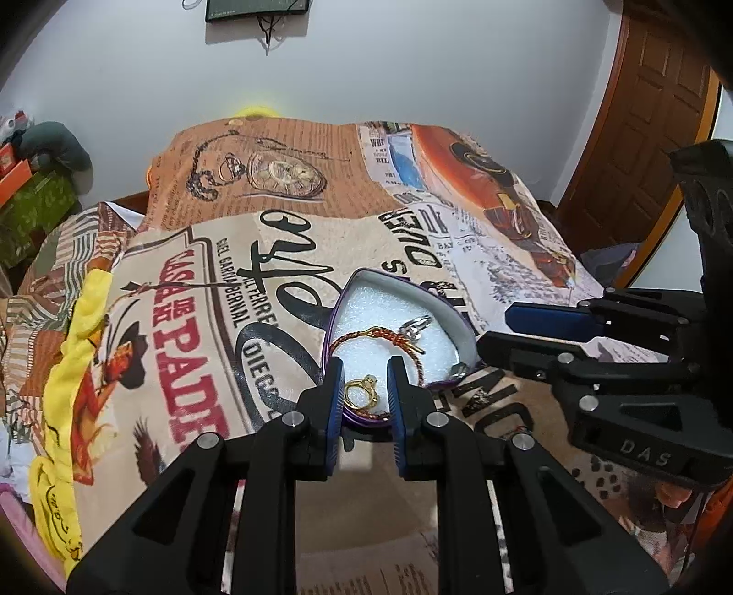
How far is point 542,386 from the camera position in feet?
0.55

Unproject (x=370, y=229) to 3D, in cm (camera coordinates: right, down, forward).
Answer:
(0.3, -7.3, 31.2)

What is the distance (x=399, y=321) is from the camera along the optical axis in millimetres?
190

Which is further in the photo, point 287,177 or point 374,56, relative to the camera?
point 374,56

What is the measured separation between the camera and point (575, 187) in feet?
5.08

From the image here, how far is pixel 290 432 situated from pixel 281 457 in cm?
1.0

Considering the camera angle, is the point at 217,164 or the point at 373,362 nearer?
the point at 373,362

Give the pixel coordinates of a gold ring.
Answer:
(360, 393)

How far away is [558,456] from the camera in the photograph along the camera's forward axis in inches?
5.15

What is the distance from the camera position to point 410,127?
588 mm

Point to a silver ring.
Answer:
[414, 326]

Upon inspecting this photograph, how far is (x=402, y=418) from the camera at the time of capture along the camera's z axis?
82mm

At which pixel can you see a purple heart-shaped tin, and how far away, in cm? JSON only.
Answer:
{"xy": [451, 315], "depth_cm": 19.1}

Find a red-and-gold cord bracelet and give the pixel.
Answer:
(366, 332)

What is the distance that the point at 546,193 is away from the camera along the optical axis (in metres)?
1.78

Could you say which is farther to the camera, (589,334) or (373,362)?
(373,362)

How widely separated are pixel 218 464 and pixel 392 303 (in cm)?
15.7

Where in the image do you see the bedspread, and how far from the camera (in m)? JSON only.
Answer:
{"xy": [192, 293], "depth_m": 0.202}

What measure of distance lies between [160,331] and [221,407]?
0.251 ft

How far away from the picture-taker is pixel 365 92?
102.6cm

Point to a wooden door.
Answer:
(642, 114)

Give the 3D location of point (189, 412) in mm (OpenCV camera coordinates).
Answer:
(-112, 74, 140)

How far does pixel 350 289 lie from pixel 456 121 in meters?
1.47
